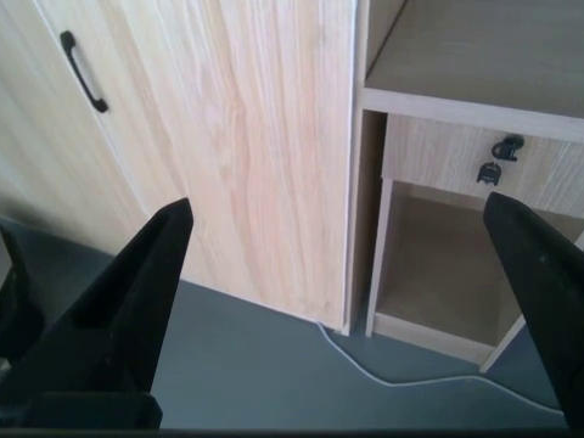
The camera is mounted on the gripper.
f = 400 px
Q: So which is further, the cupboard at column 239, row 146 or the floor at column 276, row 377? Answer in a sentence.
A: That would be the floor.
Q: the surface at column 159, row 80 further than 0.7 m from cam
(Y/N)
A: N
Q: distance from camera to the surface at column 242, row 337? A rough figure will do. Tell me briefly.
A: Maybe 0.94 m.
Q: Can you measure the cupboard at column 239, row 146 to the floor at column 276, row 377? A rough figure will do. Answer in a sentence.
A: The distance is about 0.55 m.
Q: For the surface at column 475, row 35 and the surface at column 267, row 22, whose distance to the camera is larger? Answer in a sentence.
A: The surface at column 475, row 35 is further away.
Q: Give the depth of the surface at column 219, row 323 relative to the camera. A rough figure will do. Tell me briefly.
A: 0.97 m or so.
